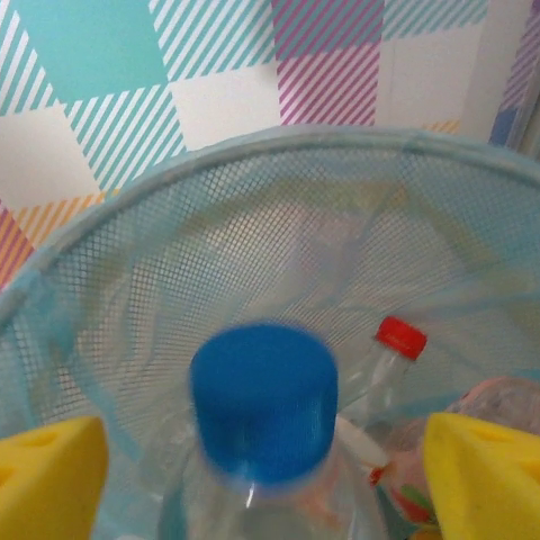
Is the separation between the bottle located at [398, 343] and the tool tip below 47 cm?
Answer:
yes
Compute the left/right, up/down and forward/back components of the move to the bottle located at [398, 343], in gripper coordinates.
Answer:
8.6 cm to the right, 8.9 cm down, 16.0 cm forward
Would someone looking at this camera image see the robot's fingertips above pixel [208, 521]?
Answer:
yes
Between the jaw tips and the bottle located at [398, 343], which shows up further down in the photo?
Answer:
the jaw tips
